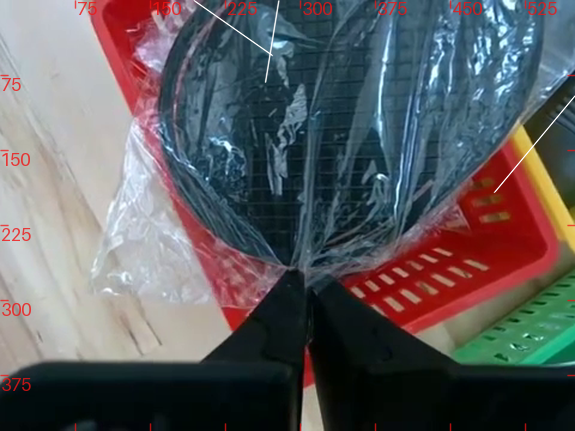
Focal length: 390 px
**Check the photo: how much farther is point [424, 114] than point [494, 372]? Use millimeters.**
57

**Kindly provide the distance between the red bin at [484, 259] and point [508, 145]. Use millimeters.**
43

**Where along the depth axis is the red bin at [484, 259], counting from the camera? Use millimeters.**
150

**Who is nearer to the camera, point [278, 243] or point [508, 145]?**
point [278, 243]

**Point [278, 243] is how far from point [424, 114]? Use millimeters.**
47

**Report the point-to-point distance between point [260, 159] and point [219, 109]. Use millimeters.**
17

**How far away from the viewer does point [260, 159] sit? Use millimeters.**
97

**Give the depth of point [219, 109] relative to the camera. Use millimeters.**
98

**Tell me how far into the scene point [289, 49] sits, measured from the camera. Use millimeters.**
94

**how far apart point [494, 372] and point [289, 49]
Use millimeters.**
82

